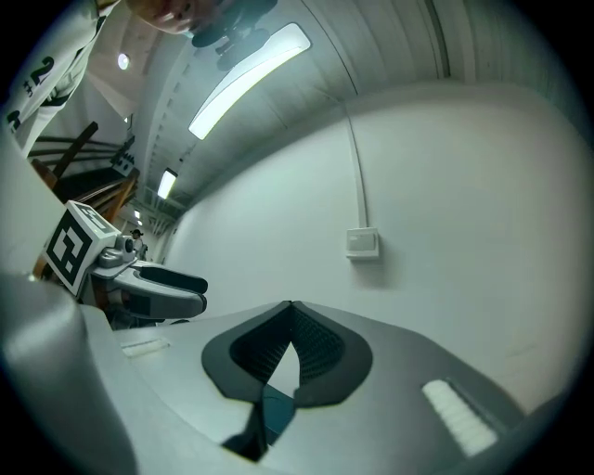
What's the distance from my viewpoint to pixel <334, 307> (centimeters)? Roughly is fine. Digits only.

36

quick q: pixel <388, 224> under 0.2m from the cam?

no

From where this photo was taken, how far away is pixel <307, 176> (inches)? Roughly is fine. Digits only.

26

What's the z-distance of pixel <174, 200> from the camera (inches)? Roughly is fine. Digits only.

97

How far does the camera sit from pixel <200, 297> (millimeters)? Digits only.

121

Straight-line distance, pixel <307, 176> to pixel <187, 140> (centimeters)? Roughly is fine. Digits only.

180

